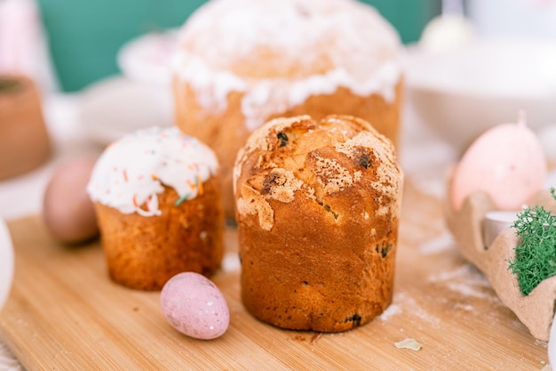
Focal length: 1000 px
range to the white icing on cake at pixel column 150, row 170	52.3 centimetres
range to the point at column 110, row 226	54.2 centimetres
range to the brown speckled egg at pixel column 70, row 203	58.5 centimetres
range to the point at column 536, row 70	72.2 centimetres
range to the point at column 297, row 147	49.7 centimetres
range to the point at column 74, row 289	54.9 centimetres
